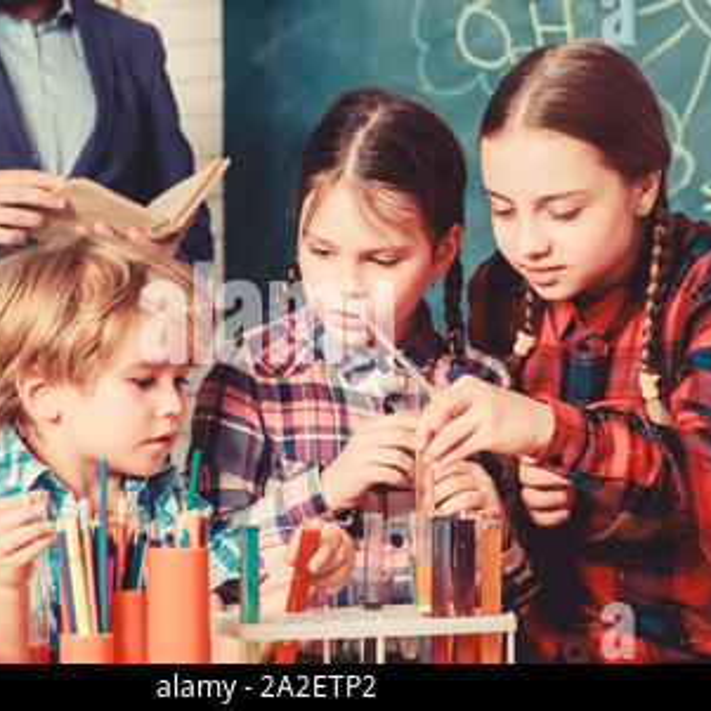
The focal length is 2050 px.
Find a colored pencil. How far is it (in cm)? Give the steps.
Pixel: (102, 549)
Endpoints: (102, 459), (102, 634)
Apparent span = 634 - 459 = 175 px
Real span ~ 13.4 cm
Distance from the camera = focal length * real span / apparent span = 2050 * 13.4 / 175 = 157.0 cm
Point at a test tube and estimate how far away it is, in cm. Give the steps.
Pixel: (464, 579)
Endpoints: (464, 511), (466, 662)
Apparent span = sqrt((466 - 464)**2 + (662 - 511)**2) = 151 px
Real span ~ 12.8 cm
Distance from the camera = focal length * real span / apparent span = 2050 * 12.8 / 151 = 173.8 cm
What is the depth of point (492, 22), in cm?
217.2
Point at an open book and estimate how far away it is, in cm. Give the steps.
Pixel: (131, 211)
Endpoints: (36, 230), (225, 171)
Apparent span = sqrt((225 - 36)**2 + (230 - 171)**2) = 198 px
Real span ~ 19.4 cm
Distance from the camera = focal length * real span / apparent span = 2050 * 19.4 / 198 = 200.9 cm
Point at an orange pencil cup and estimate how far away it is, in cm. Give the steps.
Pixel: (178, 605)
Endpoints: (178, 549), (180, 662)
Apparent span = sqrt((180 - 178)**2 + (662 - 549)**2) = 113 px
Real span ~ 8.8 cm
Distance from the camera = focal length * real span / apparent span = 2050 * 8.8 / 113 = 159.6 cm
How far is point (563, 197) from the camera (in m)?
2.084
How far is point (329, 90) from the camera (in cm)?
222.0
